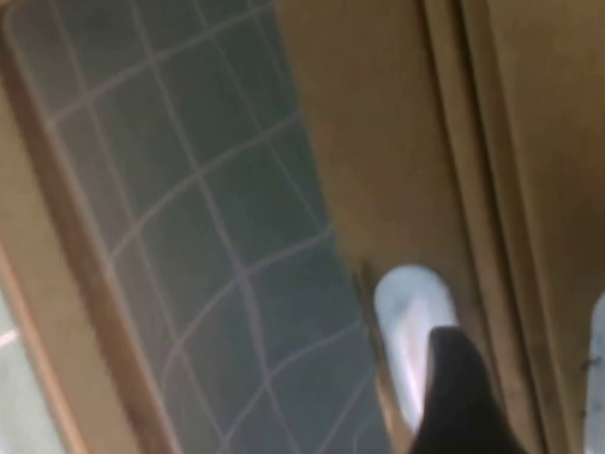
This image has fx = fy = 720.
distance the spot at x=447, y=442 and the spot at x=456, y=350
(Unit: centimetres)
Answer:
~2.9cm
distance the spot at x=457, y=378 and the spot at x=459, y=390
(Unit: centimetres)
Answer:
~0.4cm
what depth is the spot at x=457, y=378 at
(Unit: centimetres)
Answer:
~9.3cm
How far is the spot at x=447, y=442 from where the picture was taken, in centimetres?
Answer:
~7.5cm
